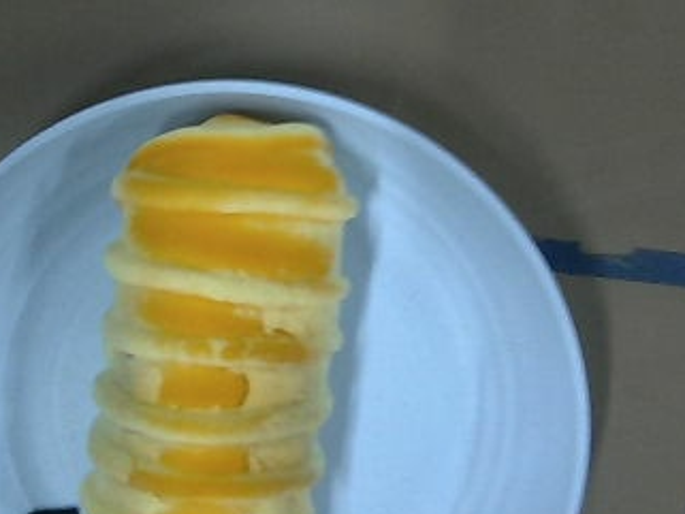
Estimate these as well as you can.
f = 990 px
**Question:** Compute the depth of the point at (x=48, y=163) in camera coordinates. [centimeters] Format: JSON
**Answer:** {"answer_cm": 27.1}

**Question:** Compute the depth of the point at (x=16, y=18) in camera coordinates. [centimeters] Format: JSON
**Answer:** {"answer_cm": 28.1}

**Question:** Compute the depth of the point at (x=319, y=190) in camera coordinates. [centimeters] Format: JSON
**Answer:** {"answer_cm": 26.2}

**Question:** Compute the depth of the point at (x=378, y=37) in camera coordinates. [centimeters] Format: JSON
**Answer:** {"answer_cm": 28.3}

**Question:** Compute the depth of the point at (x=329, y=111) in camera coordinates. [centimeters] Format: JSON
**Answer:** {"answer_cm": 26.5}

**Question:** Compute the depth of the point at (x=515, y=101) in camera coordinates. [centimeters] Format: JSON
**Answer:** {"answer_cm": 28.7}

